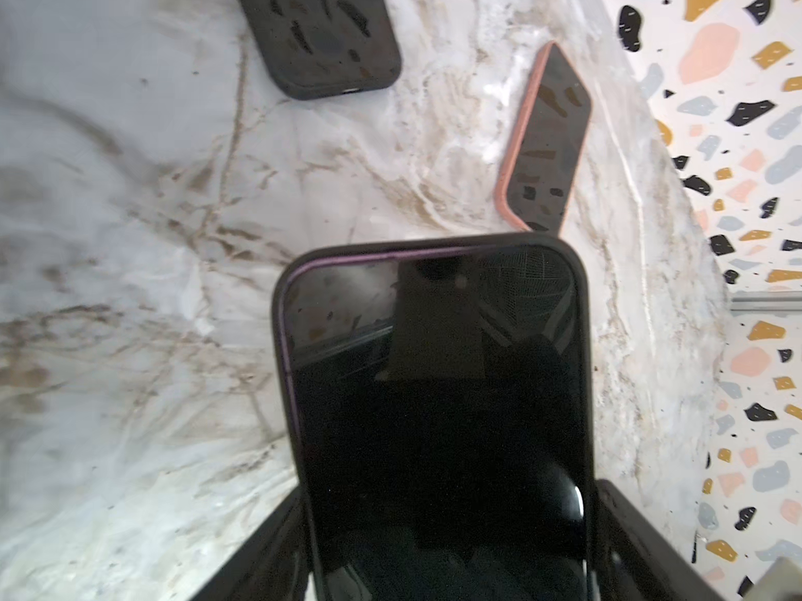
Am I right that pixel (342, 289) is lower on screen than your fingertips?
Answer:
no
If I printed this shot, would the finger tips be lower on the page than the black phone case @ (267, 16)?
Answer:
yes
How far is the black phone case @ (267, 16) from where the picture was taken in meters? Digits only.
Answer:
0.154
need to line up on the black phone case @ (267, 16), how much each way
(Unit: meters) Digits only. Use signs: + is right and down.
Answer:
(-0.077, -0.127)
